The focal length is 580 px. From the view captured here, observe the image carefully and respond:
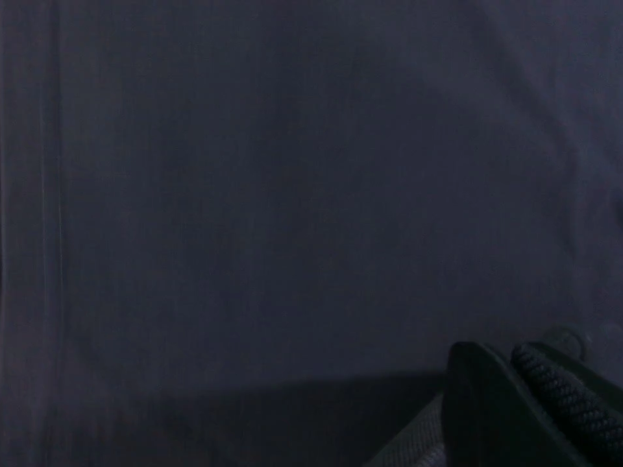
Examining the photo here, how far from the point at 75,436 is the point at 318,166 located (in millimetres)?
158

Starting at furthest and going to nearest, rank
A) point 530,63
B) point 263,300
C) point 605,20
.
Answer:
point 605,20, point 530,63, point 263,300

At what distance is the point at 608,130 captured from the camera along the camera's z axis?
1.314 feet

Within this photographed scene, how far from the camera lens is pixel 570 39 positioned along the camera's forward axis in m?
0.39

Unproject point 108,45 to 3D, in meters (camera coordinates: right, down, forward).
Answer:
(-0.082, -0.076, 0.232)

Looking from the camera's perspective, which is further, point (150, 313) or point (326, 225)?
point (326, 225)

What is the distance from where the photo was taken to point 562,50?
0.38 meters

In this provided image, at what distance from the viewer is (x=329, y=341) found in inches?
11.10

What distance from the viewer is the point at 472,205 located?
33.5 cm

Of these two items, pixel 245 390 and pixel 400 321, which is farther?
pixel 400 321

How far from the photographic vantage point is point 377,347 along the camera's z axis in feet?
0.97

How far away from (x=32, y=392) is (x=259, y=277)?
103mm

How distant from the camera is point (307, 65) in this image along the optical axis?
277mm

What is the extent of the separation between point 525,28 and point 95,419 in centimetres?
32.3

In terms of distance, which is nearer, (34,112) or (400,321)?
(34,112)

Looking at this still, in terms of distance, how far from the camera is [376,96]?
30.0 cm

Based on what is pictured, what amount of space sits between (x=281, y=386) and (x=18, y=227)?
5.18 inches

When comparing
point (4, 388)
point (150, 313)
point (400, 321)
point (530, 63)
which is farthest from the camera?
point (530, 63)

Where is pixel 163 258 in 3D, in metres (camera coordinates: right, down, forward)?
(-0.061, 0.010, 0.239)

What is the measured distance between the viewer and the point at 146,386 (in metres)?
0.23

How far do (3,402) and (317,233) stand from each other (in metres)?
0.15

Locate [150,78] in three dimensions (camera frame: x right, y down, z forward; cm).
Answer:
(-6.6, -6.4, 23.9)

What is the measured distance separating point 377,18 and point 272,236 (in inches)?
4.79
